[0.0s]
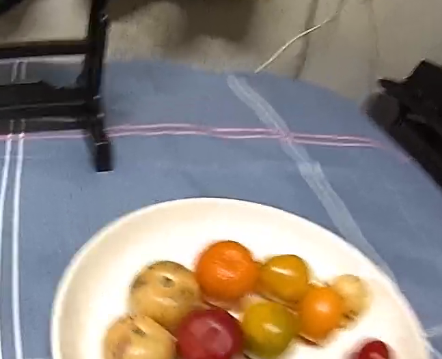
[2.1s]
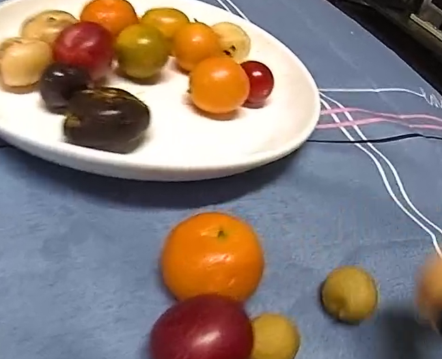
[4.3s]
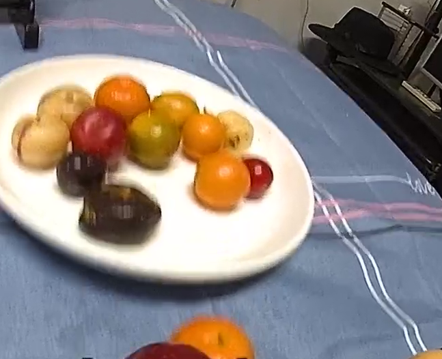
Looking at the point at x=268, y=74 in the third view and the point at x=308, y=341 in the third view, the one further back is the point at x=268, y=74 in the third view.
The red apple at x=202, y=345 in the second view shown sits 5.2 inches from the camera.
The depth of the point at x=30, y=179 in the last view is 10.1 inches.
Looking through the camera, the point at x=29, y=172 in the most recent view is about 10.3 inches away.
